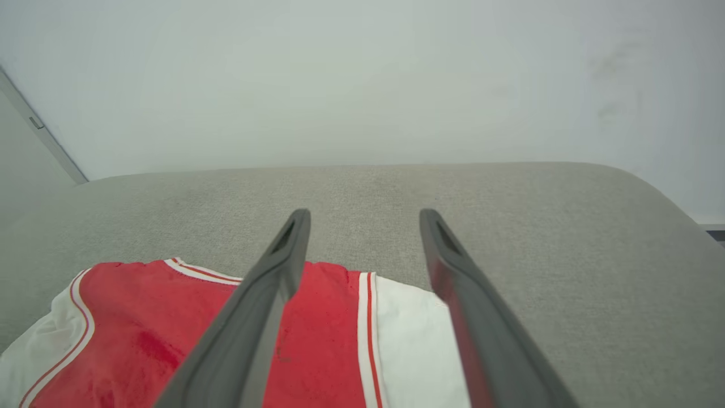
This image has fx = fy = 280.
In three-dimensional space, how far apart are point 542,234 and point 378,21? Roughly 0.448 m in a straight line.
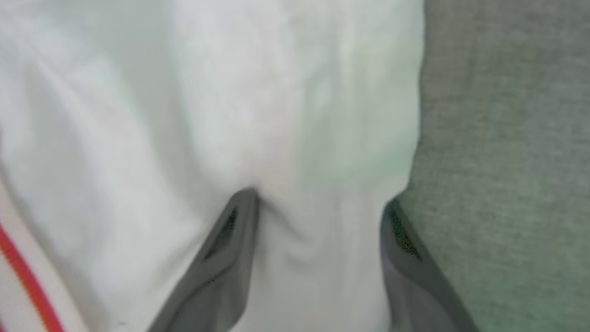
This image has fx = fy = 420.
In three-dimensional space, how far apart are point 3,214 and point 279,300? Roughly 0.075 m in a straight line.
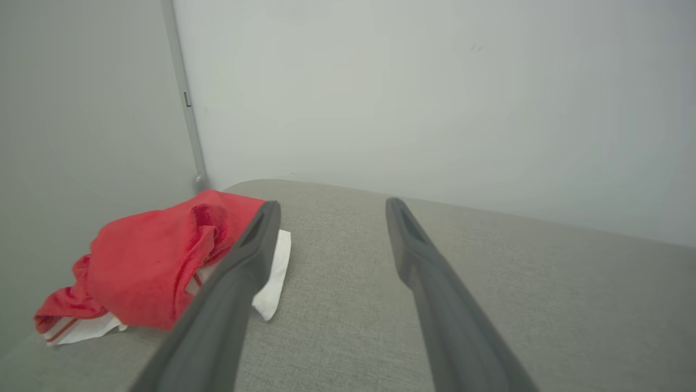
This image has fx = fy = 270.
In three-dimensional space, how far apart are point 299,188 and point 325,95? Roughly 0.241 m in a straight line.
